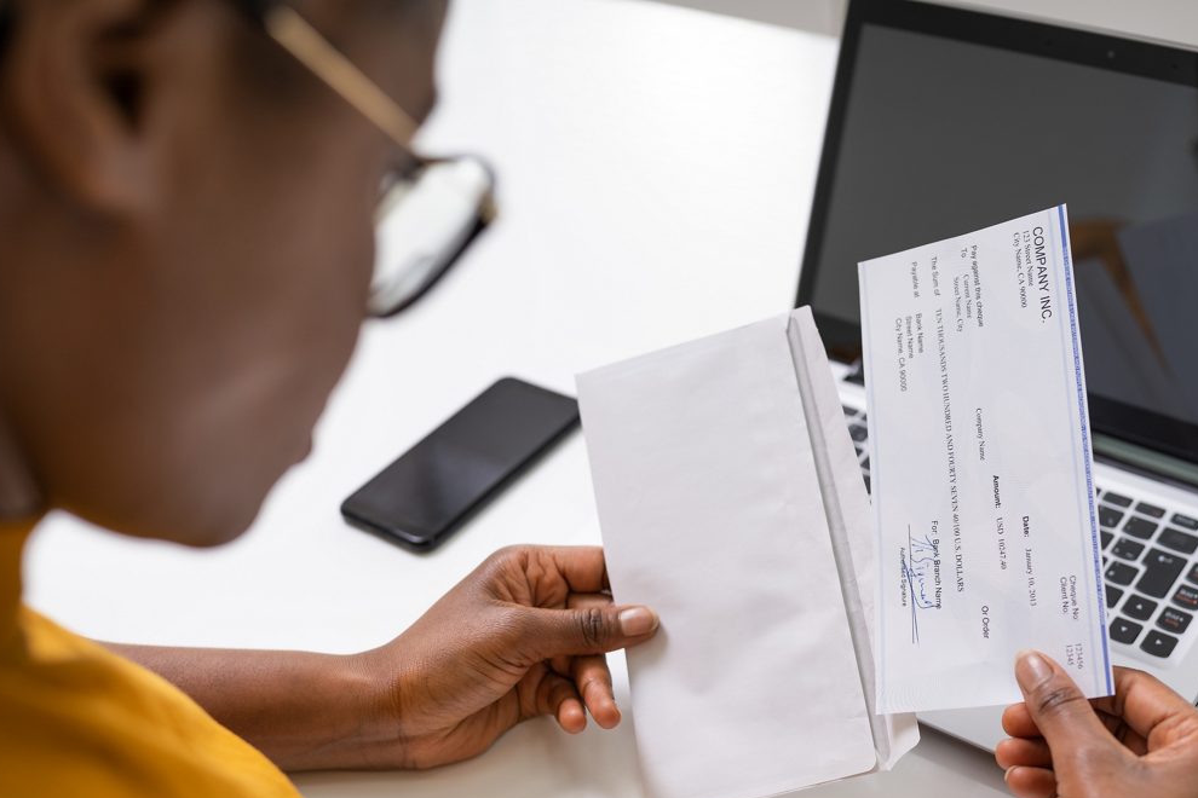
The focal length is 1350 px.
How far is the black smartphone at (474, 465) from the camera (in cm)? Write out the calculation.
Edges: (377, 536), (558, 392)
Physical size parallel to the image plane ≈ 17.3 cm
Size in the image = sqrt((558 - 377)^2 + (536 - 392)^2) = 231 px
Depth = focal length * physical size / size in the image = 1350 * 17.3 / 231 = 101.1 cm
